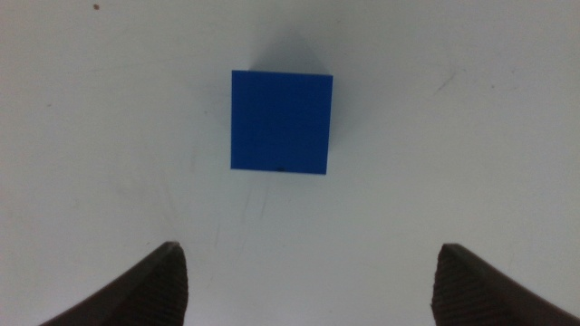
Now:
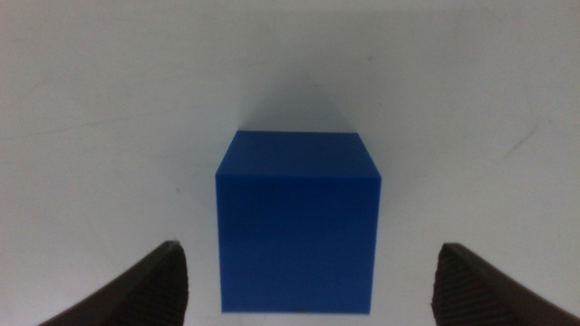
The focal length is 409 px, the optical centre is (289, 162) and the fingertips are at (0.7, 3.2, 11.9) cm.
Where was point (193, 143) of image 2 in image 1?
[218, 78]
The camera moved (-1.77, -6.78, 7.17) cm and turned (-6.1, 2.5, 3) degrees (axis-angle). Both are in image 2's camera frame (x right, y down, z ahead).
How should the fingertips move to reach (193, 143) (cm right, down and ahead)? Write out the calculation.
Same point in image 1: (218, 78)
Lens distortion: small
Without the rotation = (218, 78) rotated by (6.1, -2.5, -3) degrees = (192, 35)
Parallax in y = 35 - 143 = -108 px
Pixels from centre = 35 - 162 = -127 px
Depth = (focal length * move down - pixels from centre * move ahead) / parallax = (409 * (-6.78) - (-127) * 7.17) / (-108) = (-2773.02 - (-910.59)) / (-108) = -1862.43 / (-108) = 17.2 cm
Right of the camera = (x - centre x) * depth / focal length = (193 - 289) * 17.2 / 409 = -4.0 cm
Down from the camera = (y - centre y) * depth / focal length = (143 - 162) * 17.2 / 409 = -0.8 cm
From the fingertips = (right, down, depth) - fingertips = (-4.0, -0.8, 17.2) - (0.7, 3.2, 11.9) = (-4.7, -4.0, 5.3) cm
If I closed now, would that point be between the fingertips? no
